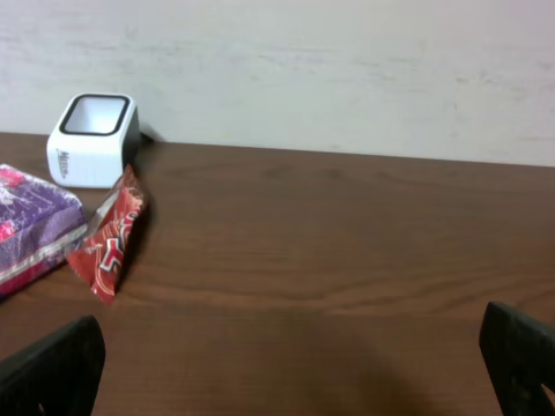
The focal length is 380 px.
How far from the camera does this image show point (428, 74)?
0.556 m

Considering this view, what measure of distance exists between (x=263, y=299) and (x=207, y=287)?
2.04 inches

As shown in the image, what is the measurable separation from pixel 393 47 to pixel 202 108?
29.7cm

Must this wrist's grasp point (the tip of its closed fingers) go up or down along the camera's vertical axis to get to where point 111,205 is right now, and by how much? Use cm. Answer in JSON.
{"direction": "up", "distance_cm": 3.7}

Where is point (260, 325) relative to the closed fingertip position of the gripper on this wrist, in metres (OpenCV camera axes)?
(-0.015, 0.061, 0.211)

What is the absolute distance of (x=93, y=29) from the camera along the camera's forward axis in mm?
525

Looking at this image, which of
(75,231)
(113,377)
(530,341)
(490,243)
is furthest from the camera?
(490,243)

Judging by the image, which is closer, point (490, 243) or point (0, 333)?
point (0, 333)

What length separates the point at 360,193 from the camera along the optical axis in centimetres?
50.4

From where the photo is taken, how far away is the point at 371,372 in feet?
0.897

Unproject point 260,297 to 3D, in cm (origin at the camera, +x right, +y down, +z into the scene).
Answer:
(-1.5, 7.9, 33.2)

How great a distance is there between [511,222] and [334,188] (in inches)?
8.95

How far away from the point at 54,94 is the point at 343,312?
0.538 m

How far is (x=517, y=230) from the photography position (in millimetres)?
450

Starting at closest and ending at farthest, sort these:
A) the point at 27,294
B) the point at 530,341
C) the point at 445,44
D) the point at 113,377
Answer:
the point at 530,341
the point at 113,377
the point at 27,294
the point at 445,44

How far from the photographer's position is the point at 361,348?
0.291 meters

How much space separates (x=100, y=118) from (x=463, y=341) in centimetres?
47.3

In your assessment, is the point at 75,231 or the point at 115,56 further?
the point at 115,56

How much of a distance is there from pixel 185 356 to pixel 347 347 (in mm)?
123

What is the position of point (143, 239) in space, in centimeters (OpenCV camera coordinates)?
(-13.9, 3.3, 39.2)

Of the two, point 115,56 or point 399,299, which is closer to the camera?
point 399,299

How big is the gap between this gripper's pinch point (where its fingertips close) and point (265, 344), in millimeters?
207

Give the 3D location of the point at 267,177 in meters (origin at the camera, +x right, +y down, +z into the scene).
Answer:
(-0.013, -0.043, 0.527)

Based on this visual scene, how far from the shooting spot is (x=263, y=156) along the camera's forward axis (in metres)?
0.588

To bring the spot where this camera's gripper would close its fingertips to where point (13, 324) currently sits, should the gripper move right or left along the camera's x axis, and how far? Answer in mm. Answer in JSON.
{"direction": "left", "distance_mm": 206}

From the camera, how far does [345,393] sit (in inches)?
10.17

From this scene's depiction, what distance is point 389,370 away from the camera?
0.276 metres
